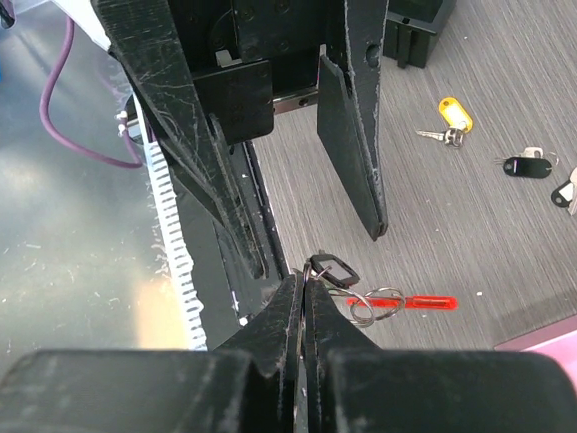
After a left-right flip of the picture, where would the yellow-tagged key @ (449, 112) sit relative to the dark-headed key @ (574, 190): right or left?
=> Right
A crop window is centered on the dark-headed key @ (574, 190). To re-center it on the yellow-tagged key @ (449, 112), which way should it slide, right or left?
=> Left
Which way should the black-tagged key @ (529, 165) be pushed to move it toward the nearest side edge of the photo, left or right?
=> Right
